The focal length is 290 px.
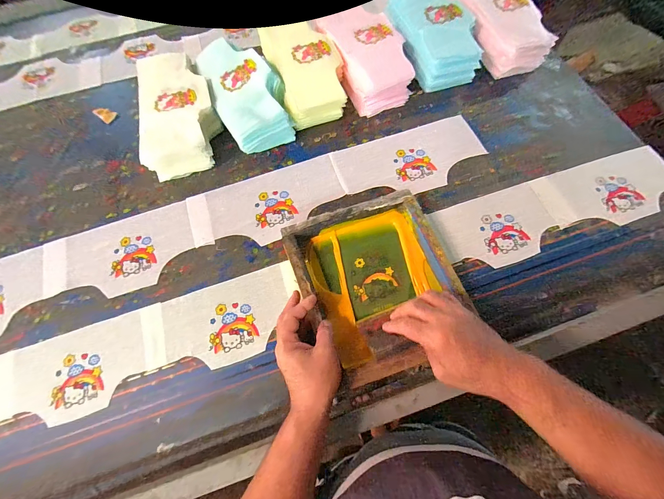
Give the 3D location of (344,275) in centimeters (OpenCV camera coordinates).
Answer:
(2.2, 4.5, 51.6)

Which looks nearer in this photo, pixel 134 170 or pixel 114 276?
pixel 114 276

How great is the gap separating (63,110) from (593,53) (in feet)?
8.647

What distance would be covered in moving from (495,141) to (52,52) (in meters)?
1.116

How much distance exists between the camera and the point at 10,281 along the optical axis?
52.9 cm

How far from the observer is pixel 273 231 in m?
0.552

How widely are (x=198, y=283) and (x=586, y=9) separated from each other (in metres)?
2.372

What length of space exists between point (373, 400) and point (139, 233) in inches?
20.28

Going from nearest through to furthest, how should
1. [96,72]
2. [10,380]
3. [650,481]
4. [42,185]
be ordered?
[650,481] → [10,380] → [42,185] → [96,72]

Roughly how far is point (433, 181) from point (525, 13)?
1.548ft

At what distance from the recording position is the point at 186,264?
538mm

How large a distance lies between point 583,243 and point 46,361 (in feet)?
3.077

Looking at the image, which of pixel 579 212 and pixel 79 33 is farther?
pixel 79 33

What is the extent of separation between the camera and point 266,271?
521 mm

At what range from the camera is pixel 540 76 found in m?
0.692

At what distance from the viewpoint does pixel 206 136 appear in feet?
1.925

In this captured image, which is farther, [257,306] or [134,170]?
[134,170]

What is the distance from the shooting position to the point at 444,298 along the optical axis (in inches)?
15.51

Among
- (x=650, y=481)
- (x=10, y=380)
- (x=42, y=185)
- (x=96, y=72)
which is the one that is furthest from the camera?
(x=96, y=72)

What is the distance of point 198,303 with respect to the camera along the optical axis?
0.505 metres

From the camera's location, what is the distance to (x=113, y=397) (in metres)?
0.457

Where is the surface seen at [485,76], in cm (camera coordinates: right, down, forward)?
(36.4, -40.9, 69.3)

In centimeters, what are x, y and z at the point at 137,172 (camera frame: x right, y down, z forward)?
(-41.0, -16.2, 61.6)
